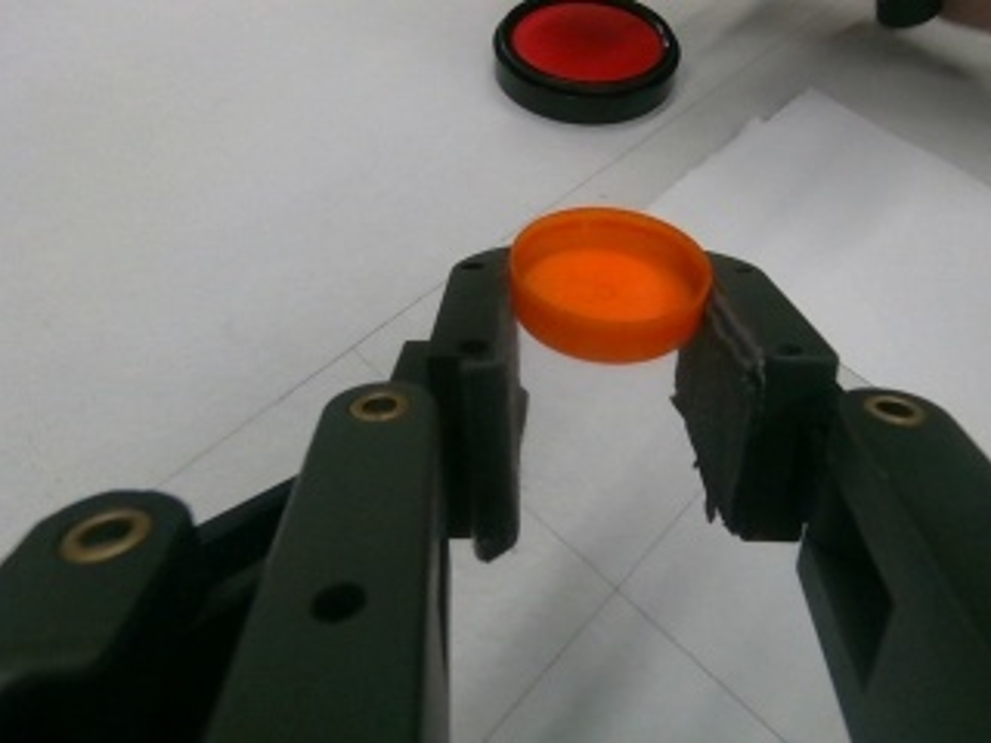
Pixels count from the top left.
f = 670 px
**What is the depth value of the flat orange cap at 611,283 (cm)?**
11.2 centimetres.

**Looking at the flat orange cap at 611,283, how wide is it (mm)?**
31 millimetres.

